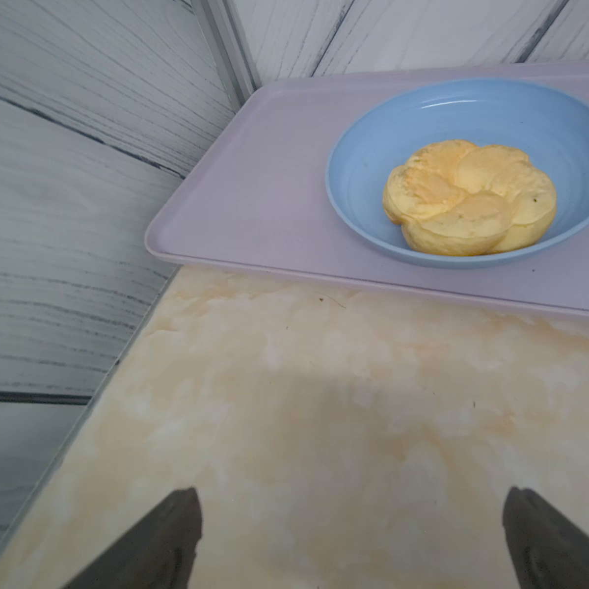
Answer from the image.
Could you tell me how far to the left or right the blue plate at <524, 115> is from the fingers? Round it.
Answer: 15 cm to the right
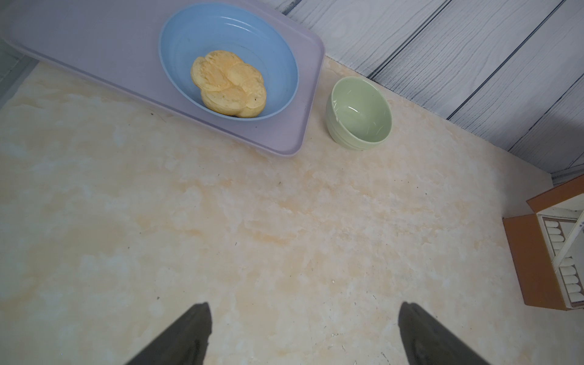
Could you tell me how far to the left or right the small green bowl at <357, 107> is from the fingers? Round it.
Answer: 10 cm to the right
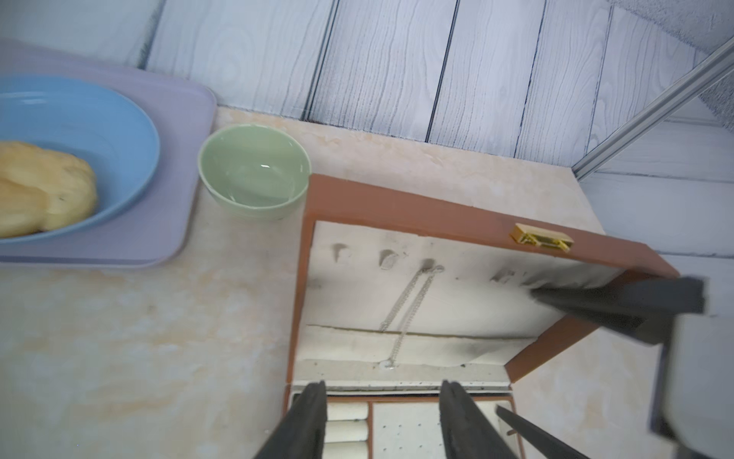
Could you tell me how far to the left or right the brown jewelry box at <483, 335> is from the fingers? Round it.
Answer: 9 cm to the right
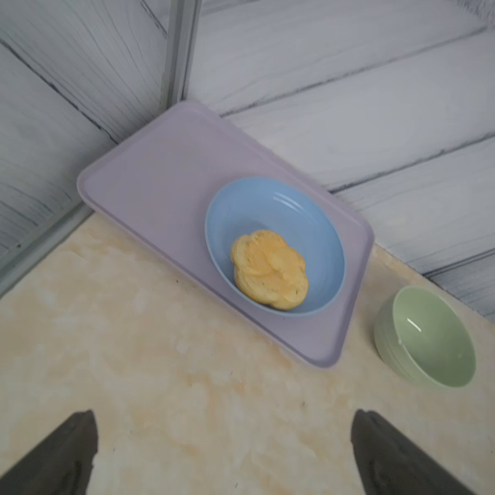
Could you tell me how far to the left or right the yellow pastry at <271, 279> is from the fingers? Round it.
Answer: 6 cm to the right
